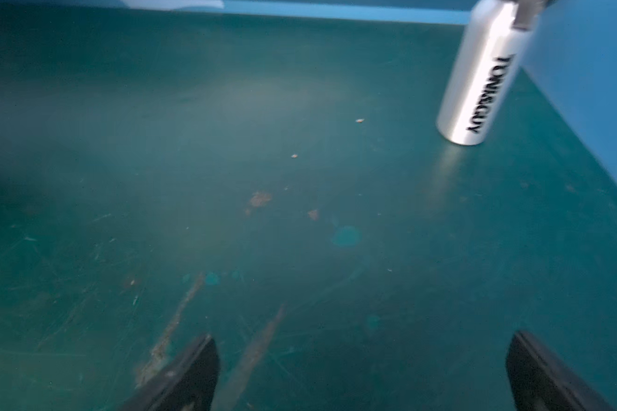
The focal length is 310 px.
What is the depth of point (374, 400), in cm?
16.2
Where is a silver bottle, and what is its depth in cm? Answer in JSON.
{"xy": [479, 77], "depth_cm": 25.8}
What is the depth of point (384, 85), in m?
0.36
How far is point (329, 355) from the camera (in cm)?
17.3
